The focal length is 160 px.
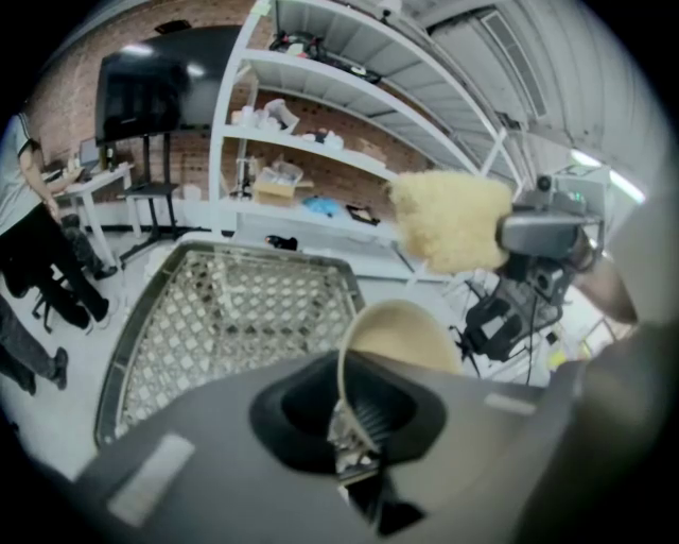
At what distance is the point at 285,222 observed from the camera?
1.48m

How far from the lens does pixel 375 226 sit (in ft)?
3.87

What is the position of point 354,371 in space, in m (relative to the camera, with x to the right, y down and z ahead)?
(0.010, 0.065, 0.094)

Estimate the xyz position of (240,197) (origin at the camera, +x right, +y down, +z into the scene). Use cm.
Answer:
(-59.5, -44.3, 81.1)

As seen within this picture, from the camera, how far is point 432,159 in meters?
1.36

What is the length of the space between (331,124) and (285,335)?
4.993 feet

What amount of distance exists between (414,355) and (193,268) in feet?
1.75

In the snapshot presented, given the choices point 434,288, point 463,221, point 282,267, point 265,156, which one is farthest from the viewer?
point 434,288

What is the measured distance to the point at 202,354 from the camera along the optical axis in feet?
0.74

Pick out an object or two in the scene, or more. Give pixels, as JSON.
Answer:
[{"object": "mesh table", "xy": [228, 309]}]

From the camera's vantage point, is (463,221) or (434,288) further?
(434,288)

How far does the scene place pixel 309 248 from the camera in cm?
137.1

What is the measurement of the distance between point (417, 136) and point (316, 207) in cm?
101.5

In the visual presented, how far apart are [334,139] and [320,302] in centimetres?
89.4

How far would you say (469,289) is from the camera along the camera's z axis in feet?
5.72

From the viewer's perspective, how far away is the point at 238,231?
1.25m

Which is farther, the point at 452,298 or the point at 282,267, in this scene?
the point at 452,298

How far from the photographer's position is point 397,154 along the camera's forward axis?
4.298ft
